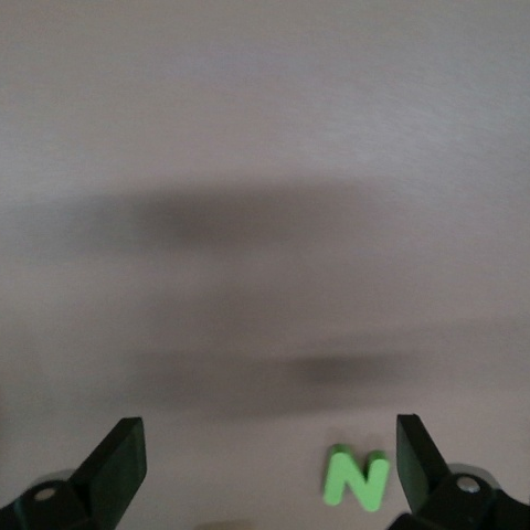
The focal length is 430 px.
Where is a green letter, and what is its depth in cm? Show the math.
Position in the image: (367, 485)
Endpoints: (326, 473), (385, 483)
Size in the image = √((385 - 326)² + (483 - 473)²) = 60 px
Real size ≈ 3.2 cm
Depth = focal length × real size / size in the image = 430 × 3.2 / 60 = 22.9 cm
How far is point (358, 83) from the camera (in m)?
0.187
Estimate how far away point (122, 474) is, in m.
0.129
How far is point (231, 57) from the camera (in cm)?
18.7
